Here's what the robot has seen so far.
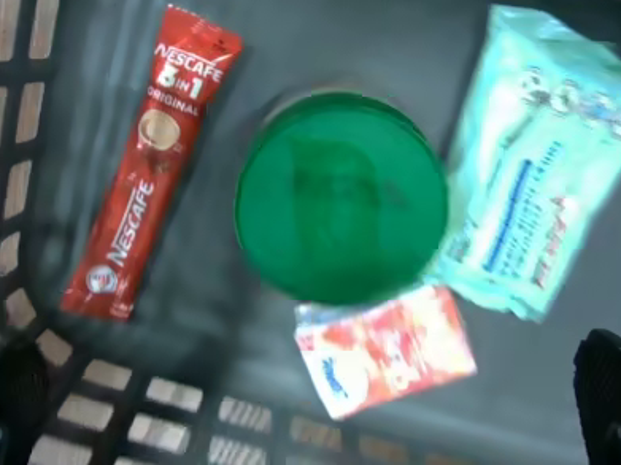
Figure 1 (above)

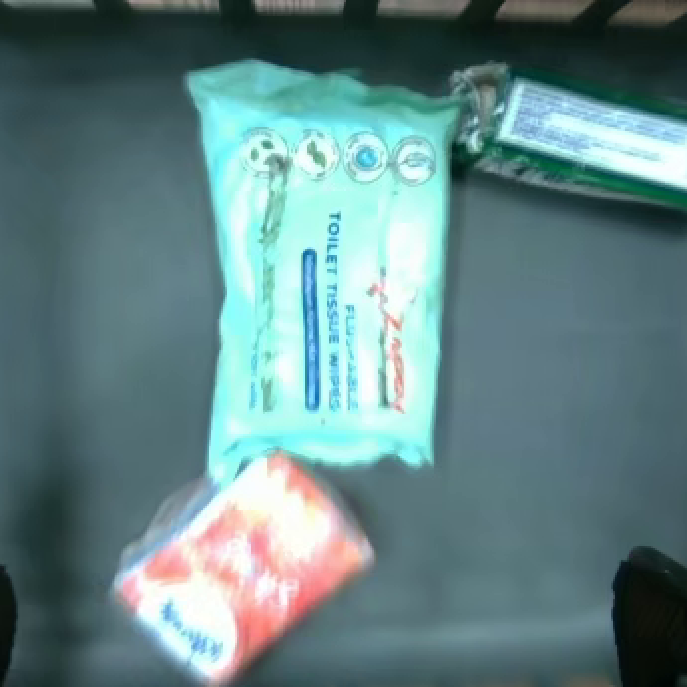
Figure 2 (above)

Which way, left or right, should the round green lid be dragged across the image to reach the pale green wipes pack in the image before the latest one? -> right
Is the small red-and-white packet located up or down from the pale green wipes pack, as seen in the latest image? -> down
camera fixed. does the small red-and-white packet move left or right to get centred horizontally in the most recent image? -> right
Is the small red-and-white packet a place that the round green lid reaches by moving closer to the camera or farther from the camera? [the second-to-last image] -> farther
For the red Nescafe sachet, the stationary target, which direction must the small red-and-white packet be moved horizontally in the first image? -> left
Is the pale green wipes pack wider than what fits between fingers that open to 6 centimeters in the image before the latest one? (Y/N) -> Y
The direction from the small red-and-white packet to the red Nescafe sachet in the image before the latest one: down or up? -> up
